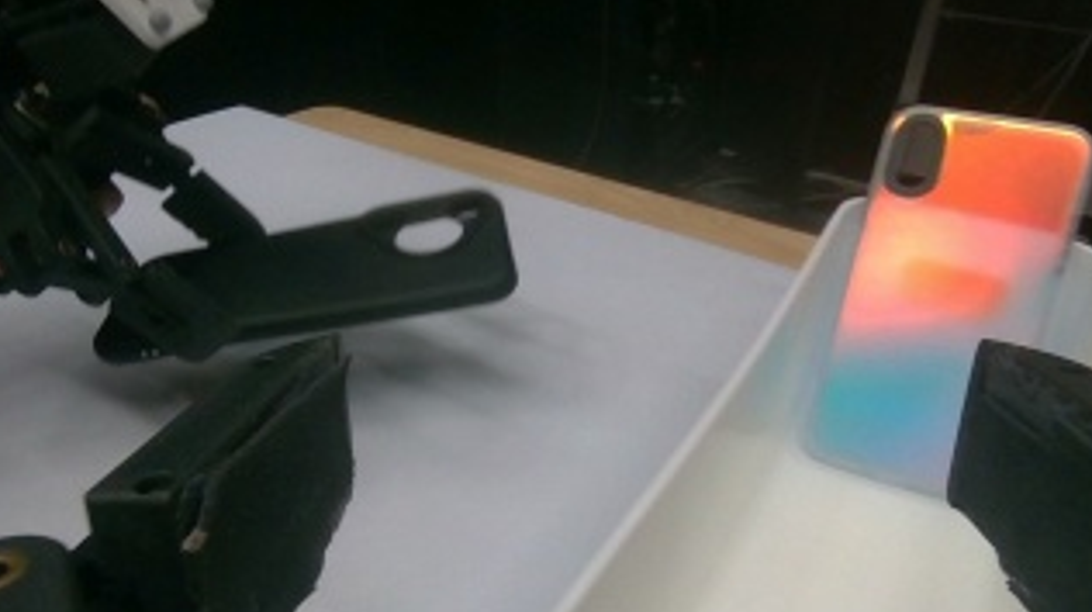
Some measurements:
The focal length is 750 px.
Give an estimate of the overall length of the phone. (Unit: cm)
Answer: 14.4 cm
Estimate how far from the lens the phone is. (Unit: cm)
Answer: 28.3 cm
